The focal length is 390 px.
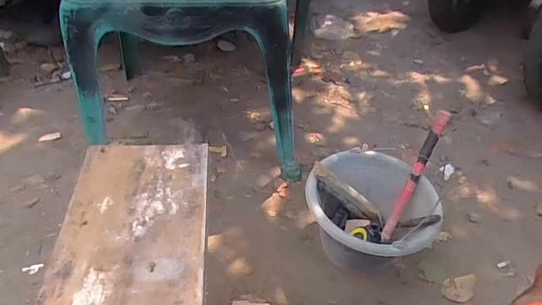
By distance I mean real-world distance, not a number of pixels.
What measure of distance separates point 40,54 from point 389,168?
44.87 inches

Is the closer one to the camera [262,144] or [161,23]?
[161,23]

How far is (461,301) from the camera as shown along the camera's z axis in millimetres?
770

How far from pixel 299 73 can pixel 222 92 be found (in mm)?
277

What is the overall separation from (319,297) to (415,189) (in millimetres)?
289

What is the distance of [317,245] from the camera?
2.785ft

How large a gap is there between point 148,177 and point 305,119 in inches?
26.22

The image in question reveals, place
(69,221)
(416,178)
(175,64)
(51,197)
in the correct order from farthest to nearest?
(175,64) → (51,197) → (416,178) → (69,221)

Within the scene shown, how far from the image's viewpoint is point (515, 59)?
1381 millimetres

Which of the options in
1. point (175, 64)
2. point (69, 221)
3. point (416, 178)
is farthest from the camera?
point (175, 64)

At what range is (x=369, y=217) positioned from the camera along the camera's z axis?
83.3 cm

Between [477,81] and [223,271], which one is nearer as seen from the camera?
[223,271]

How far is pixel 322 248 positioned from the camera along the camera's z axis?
2.756 ft

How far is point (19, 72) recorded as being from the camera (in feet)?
3.767

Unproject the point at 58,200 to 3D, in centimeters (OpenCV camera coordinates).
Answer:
(-47.6, 10.7, 86.8)

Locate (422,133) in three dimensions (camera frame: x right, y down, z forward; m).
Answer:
(0.432, -0.054, 1.105)

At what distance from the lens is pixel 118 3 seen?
67.6 centimetres

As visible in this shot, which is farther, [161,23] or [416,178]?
[416,178]

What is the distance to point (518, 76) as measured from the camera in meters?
1.320

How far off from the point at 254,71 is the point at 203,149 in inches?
29.72

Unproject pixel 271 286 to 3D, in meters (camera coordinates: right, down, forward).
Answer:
(0.002, 0.269, 0.775)

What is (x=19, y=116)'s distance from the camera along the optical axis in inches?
40.07

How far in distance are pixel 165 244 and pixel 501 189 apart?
0.871 m
